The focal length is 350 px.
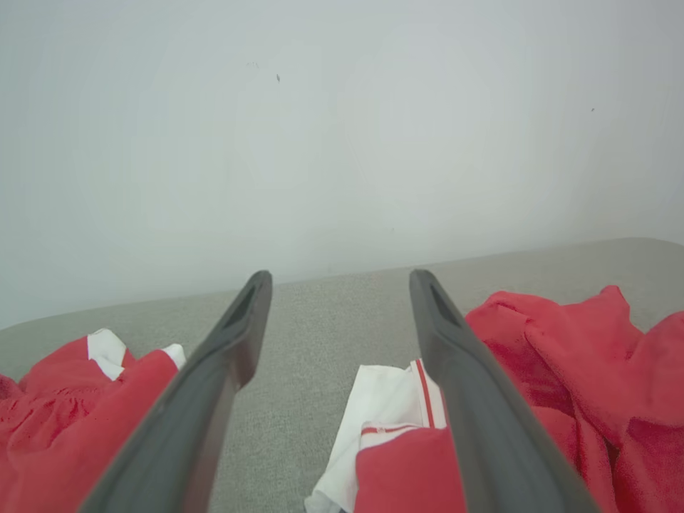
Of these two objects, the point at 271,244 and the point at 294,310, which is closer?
the point at 294,310

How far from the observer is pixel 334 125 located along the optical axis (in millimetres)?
540

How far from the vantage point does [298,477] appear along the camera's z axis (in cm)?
21.8

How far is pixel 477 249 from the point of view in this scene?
0.697 metres

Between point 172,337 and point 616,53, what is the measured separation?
2.760 ft

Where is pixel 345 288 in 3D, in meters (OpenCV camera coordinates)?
(0.005, 0.042, 0.436)

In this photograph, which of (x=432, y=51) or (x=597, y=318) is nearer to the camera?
(x=597, y=318)

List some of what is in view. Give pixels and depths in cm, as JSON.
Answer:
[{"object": "red garment", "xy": [593, 385], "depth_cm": 23.4}]

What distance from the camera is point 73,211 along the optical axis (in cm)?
49.4

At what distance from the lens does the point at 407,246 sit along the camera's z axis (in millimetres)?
656

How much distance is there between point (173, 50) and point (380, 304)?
429 millimetres

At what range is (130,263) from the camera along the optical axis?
543 millimetres

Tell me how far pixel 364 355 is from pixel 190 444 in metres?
0.269

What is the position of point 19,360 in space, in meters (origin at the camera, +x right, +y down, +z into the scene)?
(-0.335, 0.108, 0.334)

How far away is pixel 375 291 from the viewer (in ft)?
1.395

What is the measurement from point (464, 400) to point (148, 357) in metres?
0.221

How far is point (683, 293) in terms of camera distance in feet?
1.373

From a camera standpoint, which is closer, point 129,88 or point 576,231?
point 129,88
